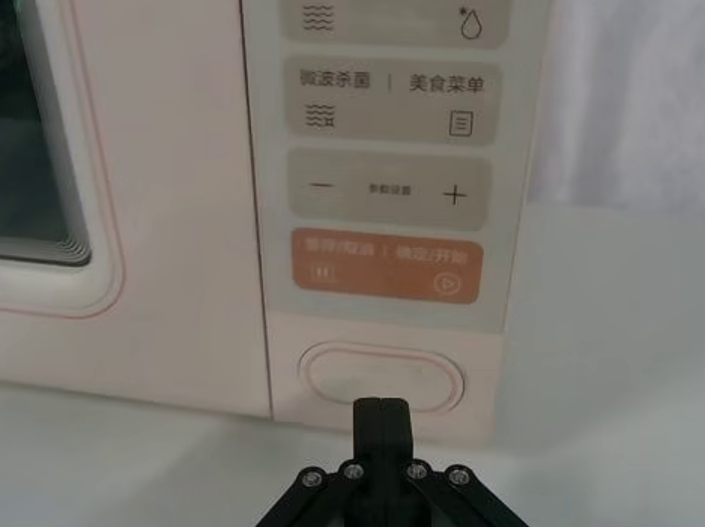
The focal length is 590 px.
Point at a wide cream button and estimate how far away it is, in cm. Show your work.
Pixel: (382, 377)
Opposite edges: (300, 367), (463, 387)
Size in the image = √((463 - 300)² + (387 - 367)²) = 164 px
Actual size ≈ 5.6 cm
Depth = focal length × actual size / size in the image = 590 × 5.6 / 164 = 20.1 cm
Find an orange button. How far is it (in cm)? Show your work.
Pixel: (393, 268)
Opposite edges: (291, 257), (480, 274)
Size in the image = √((480 - 291)² + (274 - 257)²) = 190 px
Actual size ≈ 5.8 cm
Depth = focal length × actual size / size in the image = 590 × 5.8 / 190 = 18.0 cm
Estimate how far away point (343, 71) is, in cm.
15.6
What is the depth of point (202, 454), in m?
0.226
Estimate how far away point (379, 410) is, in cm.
15.4
